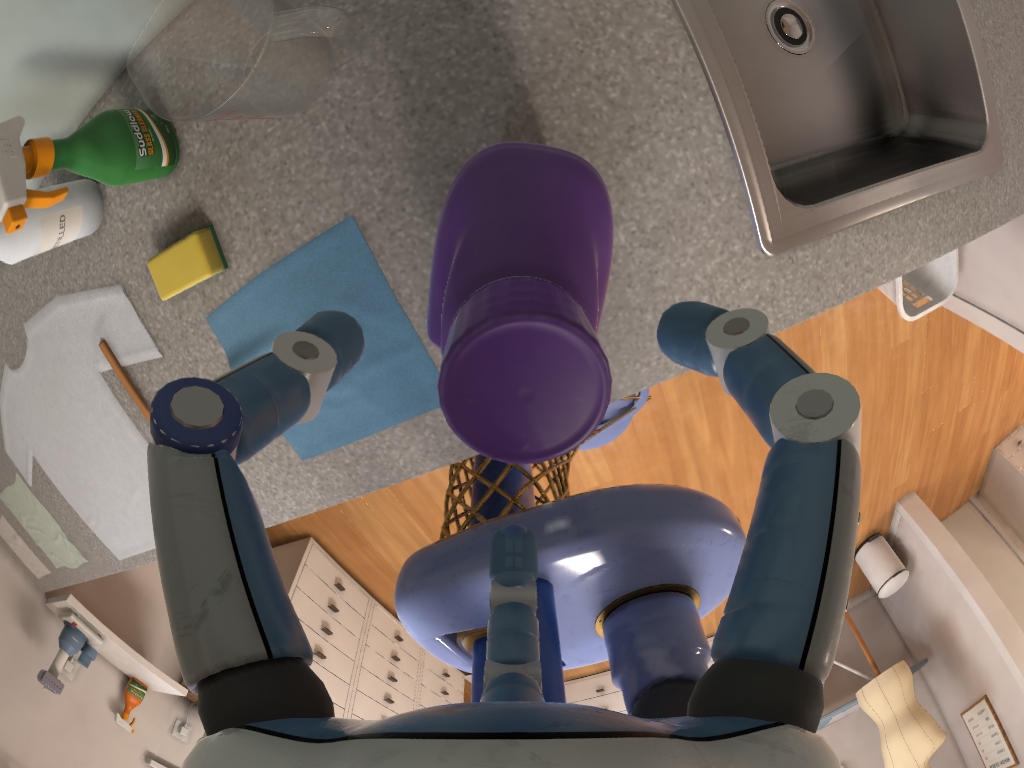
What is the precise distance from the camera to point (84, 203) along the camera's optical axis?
30.2 centimetres

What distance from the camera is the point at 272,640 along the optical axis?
0.142ft

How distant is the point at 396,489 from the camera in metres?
1.703

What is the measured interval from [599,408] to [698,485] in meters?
1.823

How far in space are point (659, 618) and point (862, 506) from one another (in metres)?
2.352

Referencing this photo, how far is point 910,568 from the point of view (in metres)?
1.844

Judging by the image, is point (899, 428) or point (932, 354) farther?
point (899, 428)

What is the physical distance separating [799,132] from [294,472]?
846 millimetres

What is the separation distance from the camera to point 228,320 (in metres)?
0.416

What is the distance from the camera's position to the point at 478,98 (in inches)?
12.99

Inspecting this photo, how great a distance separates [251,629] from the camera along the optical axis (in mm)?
42

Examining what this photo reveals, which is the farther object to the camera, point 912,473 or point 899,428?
point 912,473

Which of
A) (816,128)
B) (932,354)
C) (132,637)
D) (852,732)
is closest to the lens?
(816,128)

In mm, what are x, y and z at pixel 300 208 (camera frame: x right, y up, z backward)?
(-203, 168, -368)

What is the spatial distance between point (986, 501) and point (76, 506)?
15.970ft

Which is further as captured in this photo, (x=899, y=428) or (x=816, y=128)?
(x=899, y=428)

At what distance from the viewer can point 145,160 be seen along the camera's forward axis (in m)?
0.275

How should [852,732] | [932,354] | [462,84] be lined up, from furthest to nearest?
1. [852,732]
2. [932,354]
3. [462,84]

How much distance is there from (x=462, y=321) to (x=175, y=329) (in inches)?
18.61

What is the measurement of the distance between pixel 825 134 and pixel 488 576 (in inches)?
31.07

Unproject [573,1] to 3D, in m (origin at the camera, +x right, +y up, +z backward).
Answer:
(0.054, 0.338, -0.285)

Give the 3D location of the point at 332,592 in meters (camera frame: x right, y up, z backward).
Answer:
(-0.830, -0.964, -1.775)

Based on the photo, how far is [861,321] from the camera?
1.395 m
